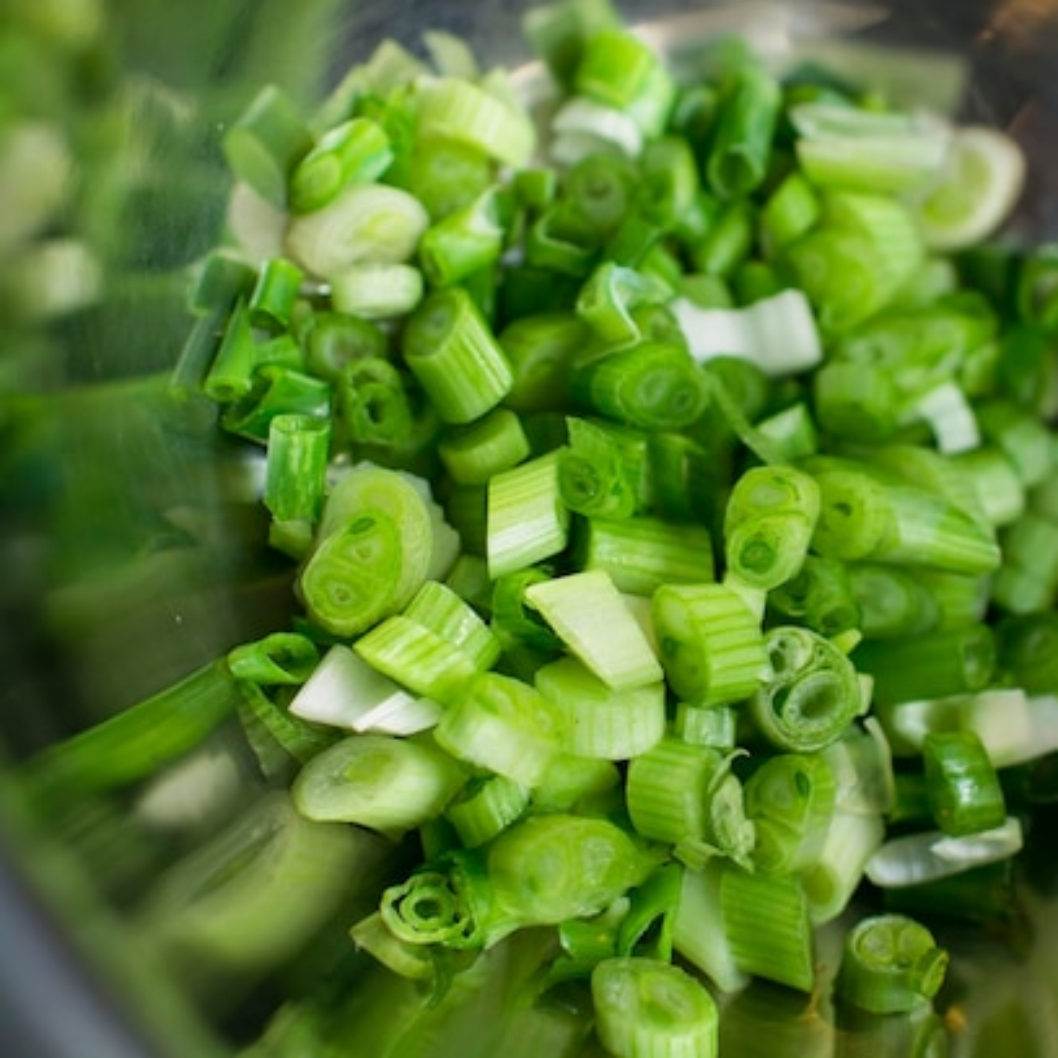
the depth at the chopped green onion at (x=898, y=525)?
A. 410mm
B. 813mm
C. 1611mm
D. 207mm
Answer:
D
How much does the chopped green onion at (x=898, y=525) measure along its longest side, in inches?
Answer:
0.6in
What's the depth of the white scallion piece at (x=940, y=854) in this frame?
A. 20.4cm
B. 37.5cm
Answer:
A
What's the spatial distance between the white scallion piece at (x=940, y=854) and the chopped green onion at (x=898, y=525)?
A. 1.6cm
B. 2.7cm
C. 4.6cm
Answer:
B
